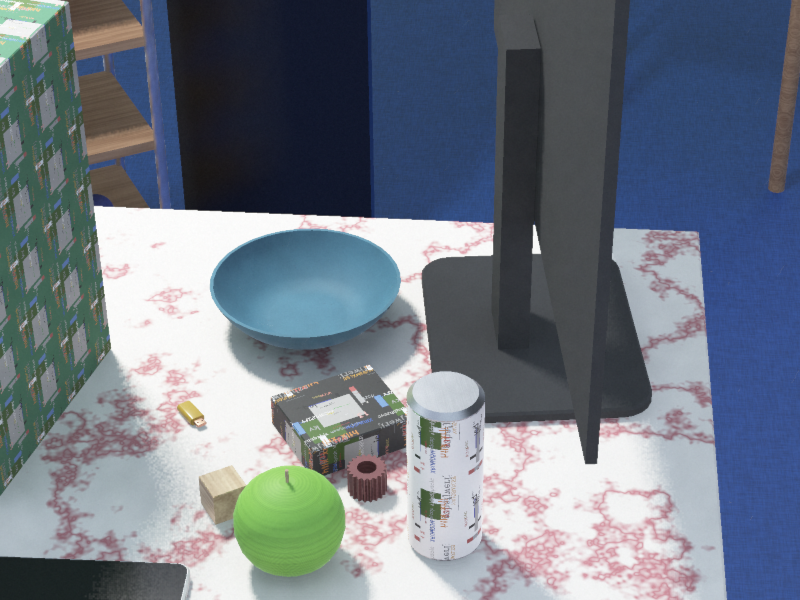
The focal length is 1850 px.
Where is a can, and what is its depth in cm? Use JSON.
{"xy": [445, 465], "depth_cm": 124.5}
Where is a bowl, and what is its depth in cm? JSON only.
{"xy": [305, 287], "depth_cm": 157.0}
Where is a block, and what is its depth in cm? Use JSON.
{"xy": [220, 493], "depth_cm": 132.2}
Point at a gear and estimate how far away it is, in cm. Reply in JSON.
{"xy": [367, 478], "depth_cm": 134.2}
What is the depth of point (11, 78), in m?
1.27
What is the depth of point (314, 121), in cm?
281.6
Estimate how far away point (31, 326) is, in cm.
136.1
